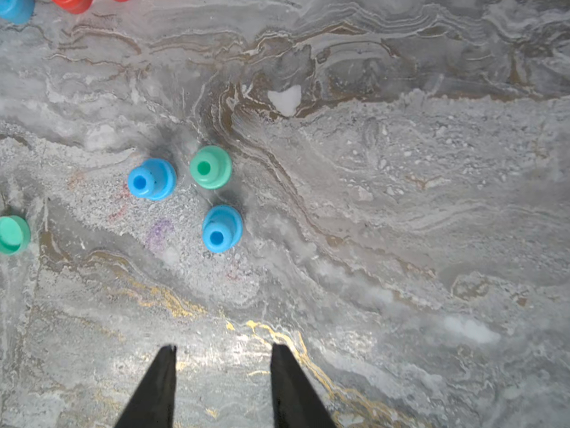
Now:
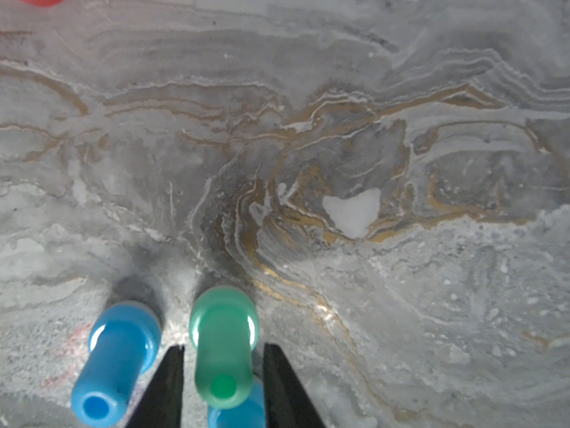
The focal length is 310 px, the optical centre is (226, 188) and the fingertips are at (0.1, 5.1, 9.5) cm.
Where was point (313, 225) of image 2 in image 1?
[263, 109]
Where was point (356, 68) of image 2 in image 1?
[280, 18]
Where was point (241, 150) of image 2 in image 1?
[220, 67]
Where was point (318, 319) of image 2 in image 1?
[270, 170]
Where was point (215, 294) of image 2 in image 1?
[206, 148]
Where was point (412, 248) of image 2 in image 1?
[324, 121]
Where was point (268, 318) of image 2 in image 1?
[240, 170]
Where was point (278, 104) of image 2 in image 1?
[239, 40]
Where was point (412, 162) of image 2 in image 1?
[317, 68]
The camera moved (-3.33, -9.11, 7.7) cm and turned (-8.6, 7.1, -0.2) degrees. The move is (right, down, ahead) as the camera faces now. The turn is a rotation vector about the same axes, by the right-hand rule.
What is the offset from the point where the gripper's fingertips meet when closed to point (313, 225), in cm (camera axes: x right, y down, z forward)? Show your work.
In image 1: (263, 109)
Lens distortion: small
Without the rotation = (263, 109) rotated by (8.6, -7.1, 0.2) degrees = (226, 58)
Disparity in y = 58 − 225 = -167 px
Pixels from centre = 58 − 188 = -130 px
Depth = (focal length × move down − pixels from centre × move ahead) / disparity = (310 × (-9.11) − (-130) × 7.7) / (-167) = (-2824.1 − (-1001)) / (-167) = -1823.1 / (-167) = 10.9 cm
Right of the camera = (x − centre x) × depth / focal length = (313 − 226) × 10.9 / 310 = 3.1 cm
Down from the camera = (y − centre y) × depth / focal length = (225 − 188) × 10.9 / 310 = 1.3 cm
Offset = (right, down, depth) − fingertips = (3.1, 1.3, 10.9) − (0.1, 5.1, 9.5) = (3.0, -3.8, 1.4) cm
Between the fingers? no
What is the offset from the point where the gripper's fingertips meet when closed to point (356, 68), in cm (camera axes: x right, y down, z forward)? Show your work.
In image 1: (280, 18)
Lens distortion: small, but non-square pixels can throw off triangulation
Depth by eye ≈ 10.6 cm
Right of the camera ≈ 4.5 cm
Down from the camera ≈ -3.8 cm
Offset = (right, down, depth) − fingertips = (4.5, -3.8, 10.6) − (0.1, 5.1, 9.5) = (4.4, -8.9, 1.1) cm
Between the fingers? no
